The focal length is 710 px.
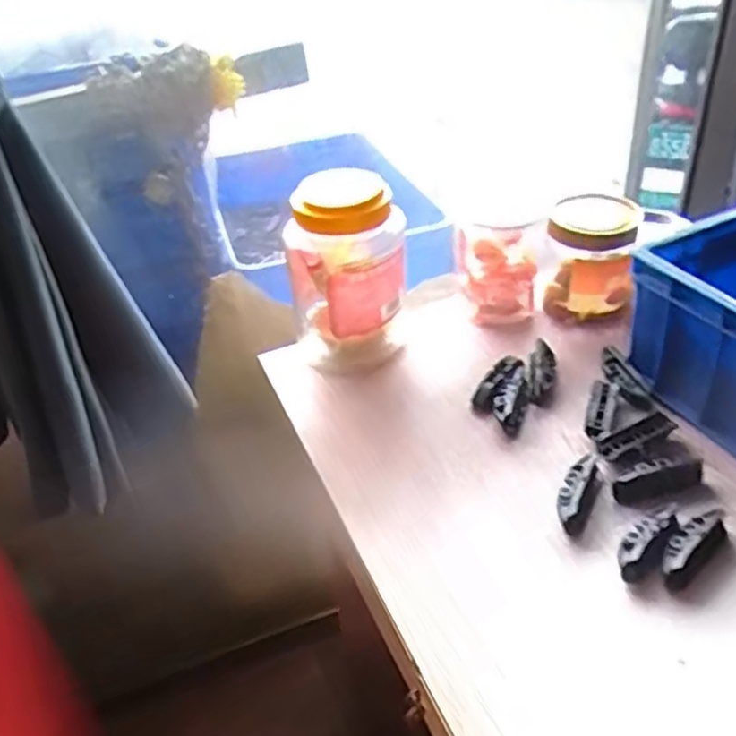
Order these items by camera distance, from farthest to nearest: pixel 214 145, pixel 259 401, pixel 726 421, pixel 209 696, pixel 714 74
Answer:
pixel 214 145
pixel 209 696
pixel 259 401
pixel 714 74
pixel 726 421

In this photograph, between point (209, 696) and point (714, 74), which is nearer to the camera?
point (714, 74)

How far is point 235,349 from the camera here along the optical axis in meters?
1.040

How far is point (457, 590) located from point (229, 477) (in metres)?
0.771

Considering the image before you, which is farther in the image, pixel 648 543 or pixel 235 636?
pixel 235 636

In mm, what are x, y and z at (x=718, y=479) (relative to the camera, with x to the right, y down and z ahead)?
(264, 84, 533)

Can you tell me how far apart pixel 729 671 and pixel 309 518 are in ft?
2.821

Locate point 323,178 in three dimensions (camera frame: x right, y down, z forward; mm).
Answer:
(-40, -170, 631)

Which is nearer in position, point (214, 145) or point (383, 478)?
point (383, 478)

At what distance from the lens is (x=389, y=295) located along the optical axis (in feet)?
2.128

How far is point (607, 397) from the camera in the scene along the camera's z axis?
1.968 feet

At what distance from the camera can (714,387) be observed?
54.6 cm

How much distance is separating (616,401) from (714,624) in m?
0.200

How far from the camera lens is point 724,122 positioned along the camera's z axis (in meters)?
0.949

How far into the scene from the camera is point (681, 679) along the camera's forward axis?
0.422 m

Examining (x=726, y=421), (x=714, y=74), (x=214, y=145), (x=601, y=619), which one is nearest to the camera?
(x=601, y=619)

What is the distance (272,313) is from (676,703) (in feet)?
2.382

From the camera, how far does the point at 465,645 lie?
0.446 metres

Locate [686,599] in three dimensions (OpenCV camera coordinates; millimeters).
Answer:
(207, 150, 461)

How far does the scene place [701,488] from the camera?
0.527 metres

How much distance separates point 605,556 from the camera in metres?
0.492

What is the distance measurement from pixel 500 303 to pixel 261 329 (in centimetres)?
42.2
